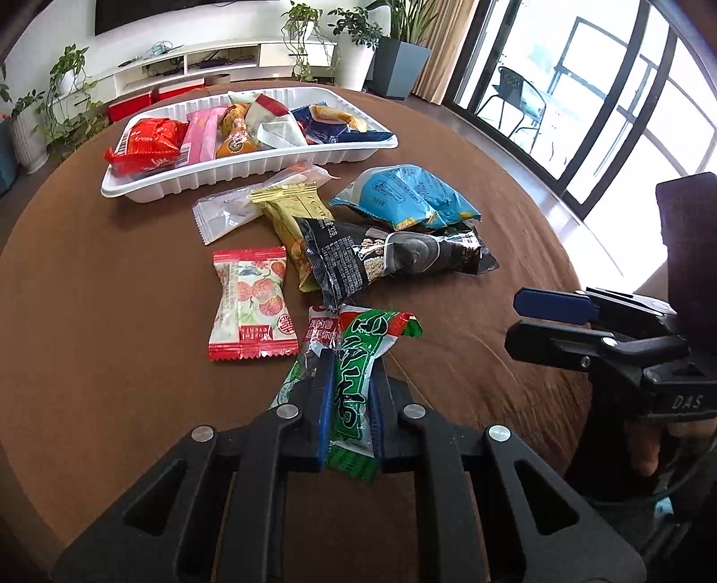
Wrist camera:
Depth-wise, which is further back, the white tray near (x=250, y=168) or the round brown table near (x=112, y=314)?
white tray
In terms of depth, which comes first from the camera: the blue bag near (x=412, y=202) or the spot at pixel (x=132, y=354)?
spot at pixel (x=132, y=354)
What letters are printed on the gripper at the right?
DAS
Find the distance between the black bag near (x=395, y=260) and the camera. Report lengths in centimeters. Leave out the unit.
16.4
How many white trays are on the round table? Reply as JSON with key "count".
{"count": 1}
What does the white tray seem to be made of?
White plastic
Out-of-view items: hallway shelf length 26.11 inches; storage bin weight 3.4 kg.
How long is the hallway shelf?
The hallway shelf is 26.11 inches long.
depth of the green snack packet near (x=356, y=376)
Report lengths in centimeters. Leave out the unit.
10.8
